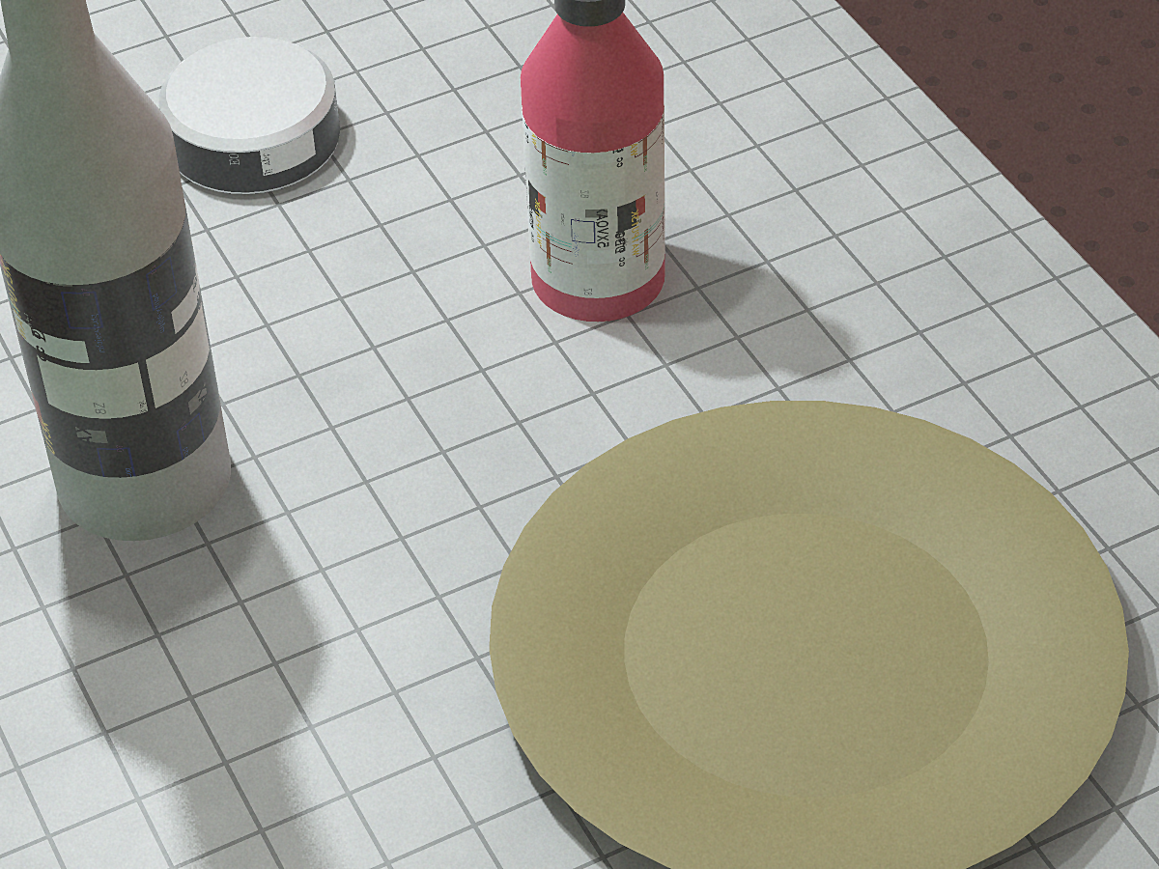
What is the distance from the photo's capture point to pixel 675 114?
1.339 meters

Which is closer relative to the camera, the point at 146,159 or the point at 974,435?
the point at 146,159

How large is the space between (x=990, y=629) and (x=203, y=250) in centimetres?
42.1

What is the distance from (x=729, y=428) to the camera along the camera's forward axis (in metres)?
1.171

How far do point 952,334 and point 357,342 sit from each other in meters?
0.270

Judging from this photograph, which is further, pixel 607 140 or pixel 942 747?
pixel 607 140

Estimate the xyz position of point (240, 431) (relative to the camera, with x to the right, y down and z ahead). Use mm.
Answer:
(-150, -1, 1198)

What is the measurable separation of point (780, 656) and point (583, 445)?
14.6 cm

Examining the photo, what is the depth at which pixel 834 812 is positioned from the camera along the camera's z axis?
104.1 cm

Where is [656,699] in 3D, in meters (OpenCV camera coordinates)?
(0.031, 0.106, 1.085)

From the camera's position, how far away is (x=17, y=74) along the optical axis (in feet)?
3.291

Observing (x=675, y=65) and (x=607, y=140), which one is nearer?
(x=607, y=140)

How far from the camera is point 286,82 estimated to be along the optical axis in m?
1.309

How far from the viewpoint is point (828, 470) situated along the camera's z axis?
1.159m

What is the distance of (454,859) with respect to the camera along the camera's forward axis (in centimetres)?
103.9

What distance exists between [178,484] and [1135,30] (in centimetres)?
182.6

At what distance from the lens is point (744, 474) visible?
3.801 ft
